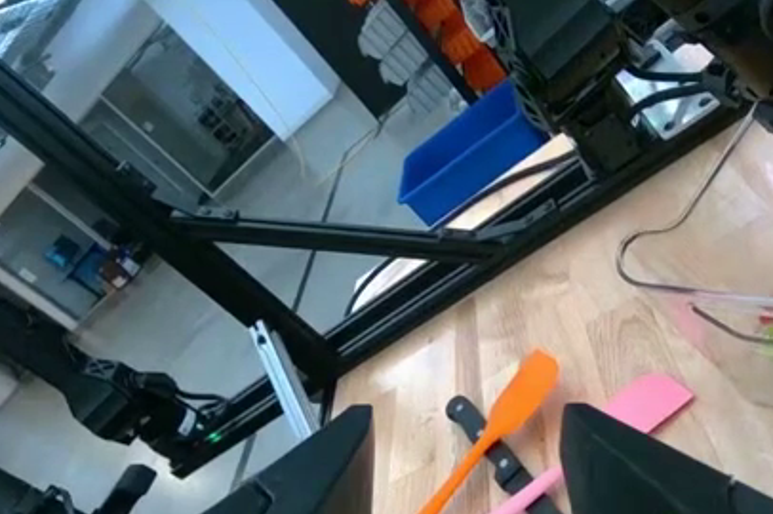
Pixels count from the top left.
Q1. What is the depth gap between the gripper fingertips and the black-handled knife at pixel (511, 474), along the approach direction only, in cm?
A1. 23.6 cm

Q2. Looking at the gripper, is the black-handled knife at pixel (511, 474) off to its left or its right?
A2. Right

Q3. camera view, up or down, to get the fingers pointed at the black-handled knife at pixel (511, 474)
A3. Down

